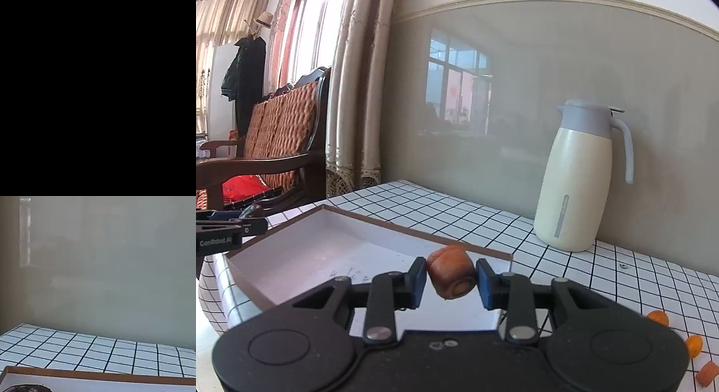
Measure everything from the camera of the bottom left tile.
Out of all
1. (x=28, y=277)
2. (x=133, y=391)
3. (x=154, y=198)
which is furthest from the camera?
(x=28, y=277)

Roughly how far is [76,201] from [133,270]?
21.1 cm

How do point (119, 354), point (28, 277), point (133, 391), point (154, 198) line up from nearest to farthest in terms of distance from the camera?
1. point (133, 391)
2. point (119, 354)
3. point (154, 198)
4. point (28, 277)

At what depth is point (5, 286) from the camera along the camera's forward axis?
69.9 cm

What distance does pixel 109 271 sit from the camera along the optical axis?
0.648 metres

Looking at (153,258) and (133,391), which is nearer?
(133,391)

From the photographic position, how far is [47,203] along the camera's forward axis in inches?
25.86

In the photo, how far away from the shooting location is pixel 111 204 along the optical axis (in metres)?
0.630

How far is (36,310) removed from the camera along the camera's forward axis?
0.691m

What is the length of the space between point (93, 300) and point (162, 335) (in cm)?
18.6

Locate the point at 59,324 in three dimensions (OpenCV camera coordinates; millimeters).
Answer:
(-97, 76, 683)

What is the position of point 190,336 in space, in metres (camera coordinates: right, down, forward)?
(0.225, 0.091, 0.628)

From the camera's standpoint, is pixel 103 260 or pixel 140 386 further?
pixel 103 260

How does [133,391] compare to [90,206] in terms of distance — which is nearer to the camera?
[133,391]

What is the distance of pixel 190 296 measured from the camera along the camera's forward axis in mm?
621

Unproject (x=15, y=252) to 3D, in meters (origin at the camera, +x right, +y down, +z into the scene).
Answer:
(-0.208, -0.113, 0.683)

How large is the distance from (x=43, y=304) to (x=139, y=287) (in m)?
0.244

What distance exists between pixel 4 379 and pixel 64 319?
379mm

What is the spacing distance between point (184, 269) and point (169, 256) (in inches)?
1.73

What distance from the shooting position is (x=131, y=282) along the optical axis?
2.105 ft

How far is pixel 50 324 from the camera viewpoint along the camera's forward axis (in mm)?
687

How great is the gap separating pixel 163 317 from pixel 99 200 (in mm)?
311

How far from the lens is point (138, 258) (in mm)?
635
